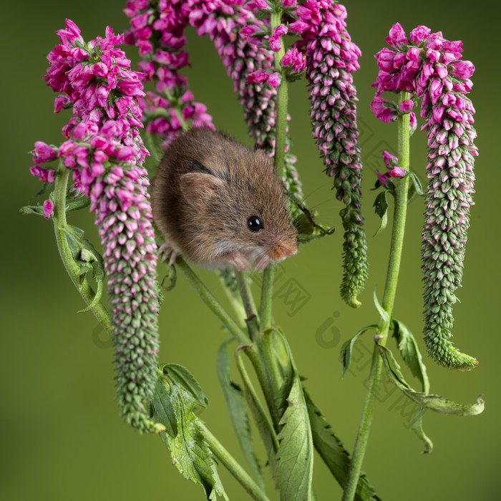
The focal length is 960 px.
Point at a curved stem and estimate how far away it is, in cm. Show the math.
Pixel: (66, 250)
Opposite edges: (59, 164), (108, 331)
Apparent size = √((108 − 59)² + (331 − 164)²) = 174 px
True size ≈ 4.8 cm
Distance from the camera = focal length × true size ÷ apparent size = 960 × 4.8 ÷ 174 = 26.5 cm
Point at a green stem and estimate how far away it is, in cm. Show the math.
Pixel: (280, 100)
Opposite edges: (278, 11), (281, 177)
Apparent size = √((281 − 278)² + (177 − 11)²) = 166 px
True size ≈ 5.0 cm
Distance from the camera = focal length × true size ÷ apparent size = 960 × 5.0 ÷ 166 = 28.9 cm
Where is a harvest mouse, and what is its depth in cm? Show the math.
Pixel: (220, 203)
Opposite edges: (166, 152), (282, 259)
Apparent size = √((282 − 166)² + (259 − 152)²) = 158 px
True size ≈ 5.0 cm
Distance from the camera = focal length × true size ÷ apparent size = 960 × 5.0 ÷ 158 = 30.4 cm
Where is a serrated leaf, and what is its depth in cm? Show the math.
Pixel: (238, 411)
Opposite edges: (221, 344), (261, 487)
Apparent size = √((261 − 221)² + (487 − 344)²) = 148 px
True size ≈ 5.1 cm
Distance from the camera = focal length × true size ÷ apparent size = 960 × 5.1 ÷ 148 = 33.1 cm
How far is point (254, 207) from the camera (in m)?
0.301
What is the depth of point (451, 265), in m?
0.265
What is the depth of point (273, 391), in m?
0.295
